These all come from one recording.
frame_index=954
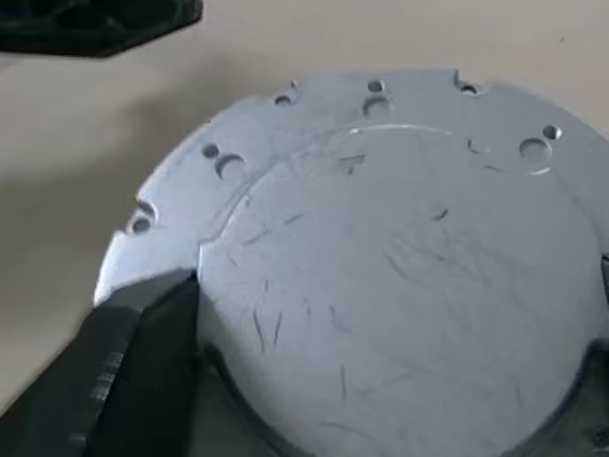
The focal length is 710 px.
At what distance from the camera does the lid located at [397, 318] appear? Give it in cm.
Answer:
about 9.1 cm
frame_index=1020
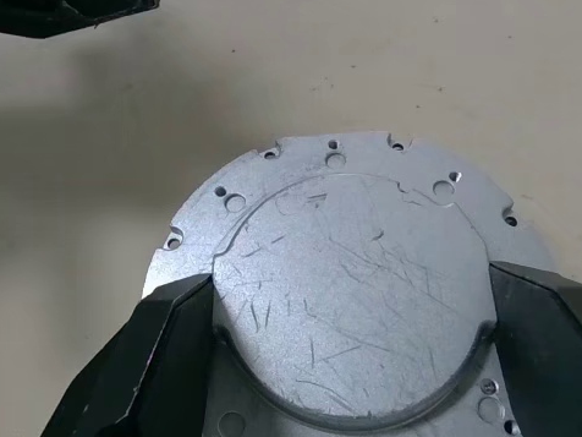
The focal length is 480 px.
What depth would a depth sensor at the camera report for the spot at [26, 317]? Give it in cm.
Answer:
about 13.7 cm
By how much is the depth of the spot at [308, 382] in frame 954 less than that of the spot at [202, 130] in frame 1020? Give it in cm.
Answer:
7.0 cm
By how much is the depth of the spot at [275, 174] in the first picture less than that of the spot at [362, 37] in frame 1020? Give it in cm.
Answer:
6.8 cm
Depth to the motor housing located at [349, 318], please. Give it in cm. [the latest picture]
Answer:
about 9.3 cm
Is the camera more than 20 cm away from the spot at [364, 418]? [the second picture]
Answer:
no
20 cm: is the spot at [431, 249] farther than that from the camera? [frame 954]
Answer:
no
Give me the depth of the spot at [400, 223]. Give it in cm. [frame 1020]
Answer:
about 10.1 cm
